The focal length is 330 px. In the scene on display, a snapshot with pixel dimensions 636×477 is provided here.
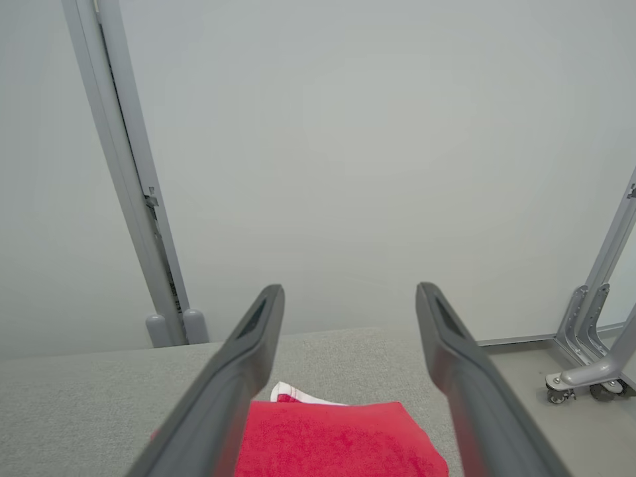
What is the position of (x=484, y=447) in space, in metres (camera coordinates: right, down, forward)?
(0.031, 0.039, 0.055)

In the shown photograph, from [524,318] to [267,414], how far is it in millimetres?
775

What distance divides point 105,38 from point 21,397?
0.483 m

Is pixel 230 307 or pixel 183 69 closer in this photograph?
pixel 183 69

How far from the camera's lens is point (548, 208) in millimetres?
652

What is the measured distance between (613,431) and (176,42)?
1058 mm

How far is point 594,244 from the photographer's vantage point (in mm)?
695

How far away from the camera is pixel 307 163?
0.593 meters

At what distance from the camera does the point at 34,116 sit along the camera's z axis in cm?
52.7

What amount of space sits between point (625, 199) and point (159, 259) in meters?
0.971

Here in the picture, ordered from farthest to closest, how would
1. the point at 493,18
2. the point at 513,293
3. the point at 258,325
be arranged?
1. the point at 513,293
2. the point at 493,18
3. the point at 258,325

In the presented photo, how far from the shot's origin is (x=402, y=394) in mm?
330

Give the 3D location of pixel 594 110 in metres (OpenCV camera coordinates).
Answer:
(0.515, -0.240, 0.576)

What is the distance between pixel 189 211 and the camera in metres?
0.614

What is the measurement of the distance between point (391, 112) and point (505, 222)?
336 mm

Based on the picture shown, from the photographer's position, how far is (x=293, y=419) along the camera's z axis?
23.8cm

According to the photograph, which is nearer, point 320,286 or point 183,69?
point 183,69

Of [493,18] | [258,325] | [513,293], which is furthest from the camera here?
[513,293]

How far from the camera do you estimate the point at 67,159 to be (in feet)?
1.822

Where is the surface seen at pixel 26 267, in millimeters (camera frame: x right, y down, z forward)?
(-530, 54, 616)

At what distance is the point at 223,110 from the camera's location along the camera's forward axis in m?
0.552

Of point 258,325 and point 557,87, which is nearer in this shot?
point 258,325

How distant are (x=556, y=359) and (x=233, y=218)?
0.813 metres
